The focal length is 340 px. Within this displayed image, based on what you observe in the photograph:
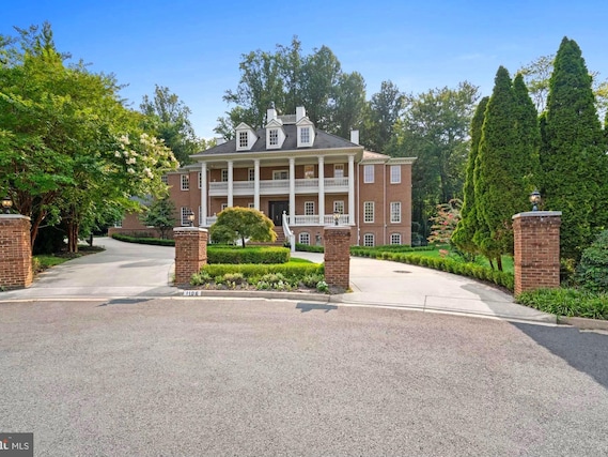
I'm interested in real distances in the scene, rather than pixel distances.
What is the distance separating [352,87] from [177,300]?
3693 centimetres

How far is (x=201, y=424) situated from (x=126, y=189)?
11123 mm

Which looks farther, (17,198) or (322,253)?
(322,253)

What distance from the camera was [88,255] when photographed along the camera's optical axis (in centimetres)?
1680

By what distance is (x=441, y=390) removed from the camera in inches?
135

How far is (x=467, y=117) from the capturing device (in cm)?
3470

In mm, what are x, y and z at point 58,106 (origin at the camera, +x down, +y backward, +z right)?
(-3630, -10048, -7324)

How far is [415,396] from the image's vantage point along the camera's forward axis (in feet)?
10.7

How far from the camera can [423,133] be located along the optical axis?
1412 inches

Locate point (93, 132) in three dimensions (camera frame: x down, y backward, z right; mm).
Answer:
(-3187, -11184, -6977)

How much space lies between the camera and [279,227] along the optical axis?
86.4 ft

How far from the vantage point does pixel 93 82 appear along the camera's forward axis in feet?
39.5

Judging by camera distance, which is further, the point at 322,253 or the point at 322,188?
the point at 322,188

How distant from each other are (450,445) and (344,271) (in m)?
6.29

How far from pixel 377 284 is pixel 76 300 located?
25.6 ft

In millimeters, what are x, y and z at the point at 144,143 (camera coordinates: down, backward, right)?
(-2934, -11743, -5535)

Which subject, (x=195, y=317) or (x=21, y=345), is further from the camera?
(x=195, y=317)

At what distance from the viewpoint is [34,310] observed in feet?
22.8

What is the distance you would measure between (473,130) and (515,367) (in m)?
9.51

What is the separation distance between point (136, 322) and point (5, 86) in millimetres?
9529

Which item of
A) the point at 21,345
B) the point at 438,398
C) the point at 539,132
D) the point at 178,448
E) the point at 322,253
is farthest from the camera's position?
the point at 322,253

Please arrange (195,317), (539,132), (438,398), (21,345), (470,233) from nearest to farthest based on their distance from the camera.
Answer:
1. (438,398)
2. (21,345)
3. (195,317)
4. (539,132)
5. (470,233)

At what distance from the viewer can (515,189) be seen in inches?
344
